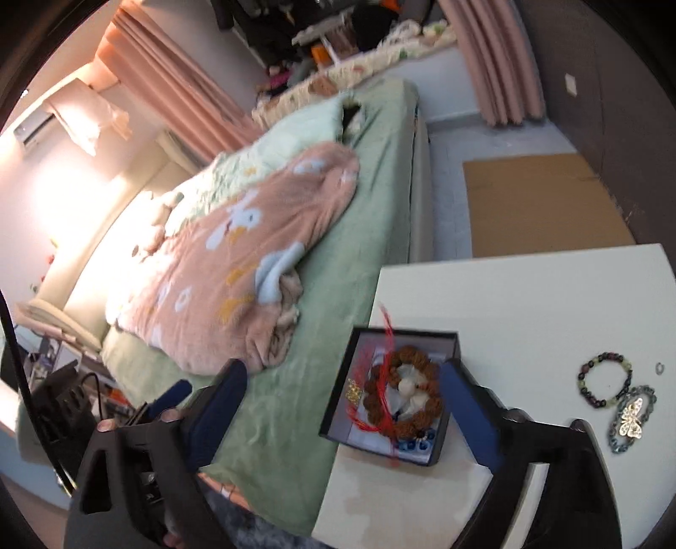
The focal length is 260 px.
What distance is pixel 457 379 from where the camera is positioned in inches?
3.55

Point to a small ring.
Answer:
(659,368)

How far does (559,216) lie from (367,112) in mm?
827

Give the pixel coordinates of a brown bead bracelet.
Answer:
(427,368)

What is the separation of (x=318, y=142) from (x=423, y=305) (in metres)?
0.602

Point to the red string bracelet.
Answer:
(382,395)

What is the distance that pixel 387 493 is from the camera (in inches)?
7.55

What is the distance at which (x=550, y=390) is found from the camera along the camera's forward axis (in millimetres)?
171

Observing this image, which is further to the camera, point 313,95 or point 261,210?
point 313,95

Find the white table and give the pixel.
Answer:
[549,296]

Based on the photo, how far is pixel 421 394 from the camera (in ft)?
0.708

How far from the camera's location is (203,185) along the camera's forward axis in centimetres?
113.3

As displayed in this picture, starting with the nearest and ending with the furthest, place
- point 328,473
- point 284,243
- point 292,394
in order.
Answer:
point 328,473, point 292,394, point 284,243

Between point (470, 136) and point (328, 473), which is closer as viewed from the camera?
point (328, 473)

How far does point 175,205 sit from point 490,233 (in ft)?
5.067

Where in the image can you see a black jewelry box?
(429, 454)

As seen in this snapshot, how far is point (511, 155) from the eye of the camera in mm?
959

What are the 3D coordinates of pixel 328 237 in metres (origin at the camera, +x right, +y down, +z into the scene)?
(-0.026, -0.097, 0.476)

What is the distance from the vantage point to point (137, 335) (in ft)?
2.573

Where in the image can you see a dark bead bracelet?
[604,380]

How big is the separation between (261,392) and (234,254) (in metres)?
0.261

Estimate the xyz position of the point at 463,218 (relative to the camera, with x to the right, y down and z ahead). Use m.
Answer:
(0.475, -0.282, 0.917)

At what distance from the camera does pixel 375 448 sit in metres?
0.220
